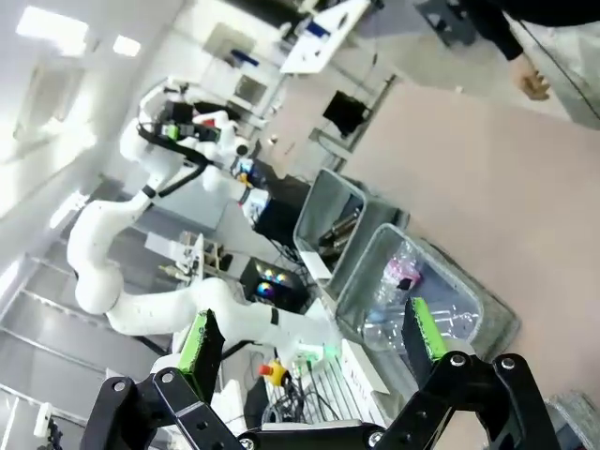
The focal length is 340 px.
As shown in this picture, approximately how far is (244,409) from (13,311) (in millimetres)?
2712

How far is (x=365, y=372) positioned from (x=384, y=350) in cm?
8.2

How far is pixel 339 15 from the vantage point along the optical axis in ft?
5.98

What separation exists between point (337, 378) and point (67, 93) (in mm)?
3265

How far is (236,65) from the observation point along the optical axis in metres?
5.65

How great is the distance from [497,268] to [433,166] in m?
0.29

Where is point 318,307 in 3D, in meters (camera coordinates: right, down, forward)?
(0.058, 0.246, 1.095)

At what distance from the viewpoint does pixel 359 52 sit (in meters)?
3.01

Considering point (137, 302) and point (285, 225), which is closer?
point (137, 302)

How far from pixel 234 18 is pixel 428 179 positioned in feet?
19.89

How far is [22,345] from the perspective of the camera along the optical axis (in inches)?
84.79

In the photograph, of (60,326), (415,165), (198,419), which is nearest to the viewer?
(198,419)

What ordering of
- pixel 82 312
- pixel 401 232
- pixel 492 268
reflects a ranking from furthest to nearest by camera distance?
pixel 82 312 → pixel 401 232 → pixel 492 268

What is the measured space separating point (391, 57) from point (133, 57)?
353.0 cm

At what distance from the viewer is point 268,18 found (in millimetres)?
5402

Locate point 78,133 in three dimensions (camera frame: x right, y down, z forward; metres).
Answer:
(-2.601, -1.155, 3.319)

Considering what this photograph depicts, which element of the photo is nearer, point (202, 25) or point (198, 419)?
point (198, 419)

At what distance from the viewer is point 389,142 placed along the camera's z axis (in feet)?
2.84

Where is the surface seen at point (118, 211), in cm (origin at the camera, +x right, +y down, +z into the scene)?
(-45.7, -5.2, 78.1)

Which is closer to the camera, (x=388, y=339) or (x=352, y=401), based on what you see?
(x=388, y=339)

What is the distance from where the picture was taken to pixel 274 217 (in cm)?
192.0

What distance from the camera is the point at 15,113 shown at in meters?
1.72

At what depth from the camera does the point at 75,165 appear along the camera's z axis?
3.71m
